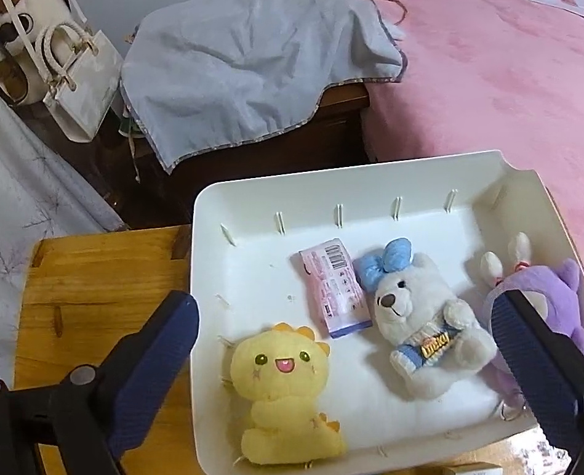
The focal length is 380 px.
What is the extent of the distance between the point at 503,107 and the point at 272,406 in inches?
25.14

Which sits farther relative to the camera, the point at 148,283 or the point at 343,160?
the point at 343,160

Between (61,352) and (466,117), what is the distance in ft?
2.295

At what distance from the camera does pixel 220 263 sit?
360 millimetres

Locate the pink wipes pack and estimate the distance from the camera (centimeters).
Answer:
(333,292), 32.9 centimeters

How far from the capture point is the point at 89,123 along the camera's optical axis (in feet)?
2.156

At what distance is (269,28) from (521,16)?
0.689 m

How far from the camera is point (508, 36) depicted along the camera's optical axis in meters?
0.700

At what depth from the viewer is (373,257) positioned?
1.122 ft

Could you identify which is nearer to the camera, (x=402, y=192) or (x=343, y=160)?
(x=402, y=192)

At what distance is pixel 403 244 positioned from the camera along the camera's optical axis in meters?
0.325

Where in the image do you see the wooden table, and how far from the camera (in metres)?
(93, 283), 0.387 metres

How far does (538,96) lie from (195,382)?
0.765 m

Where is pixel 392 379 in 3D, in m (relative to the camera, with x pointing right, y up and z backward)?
(0.085, -0.128, -0.309)

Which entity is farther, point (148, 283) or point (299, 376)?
point (148, 283)

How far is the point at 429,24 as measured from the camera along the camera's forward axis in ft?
2.357

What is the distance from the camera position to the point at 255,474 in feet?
0.776

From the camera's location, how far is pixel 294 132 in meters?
0.803

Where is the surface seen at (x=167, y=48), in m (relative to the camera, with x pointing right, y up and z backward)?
(-0.263, 0.368, -0.668)
